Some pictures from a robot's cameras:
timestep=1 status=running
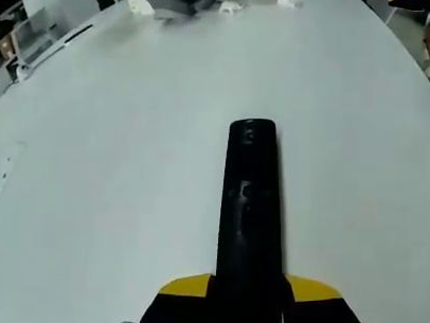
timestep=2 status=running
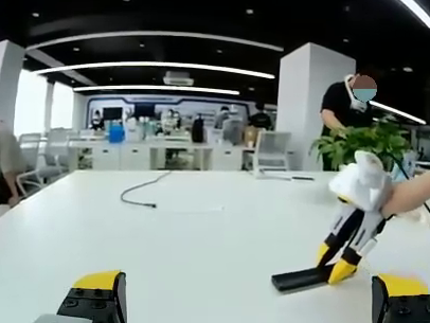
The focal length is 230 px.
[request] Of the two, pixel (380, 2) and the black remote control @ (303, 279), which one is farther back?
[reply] Pixel (380, 2) is further.
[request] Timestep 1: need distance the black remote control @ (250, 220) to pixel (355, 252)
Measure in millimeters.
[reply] 76 millimeters or so.
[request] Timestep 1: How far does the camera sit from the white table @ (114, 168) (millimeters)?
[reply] Around 192 millimeters.
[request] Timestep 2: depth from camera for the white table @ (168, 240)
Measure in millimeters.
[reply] It's 432 millimeters away.
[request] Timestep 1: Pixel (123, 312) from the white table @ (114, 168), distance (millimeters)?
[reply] I get 122 millimeters.
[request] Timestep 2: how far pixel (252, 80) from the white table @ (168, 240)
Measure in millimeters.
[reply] Around 5129 millimeters, point to point.
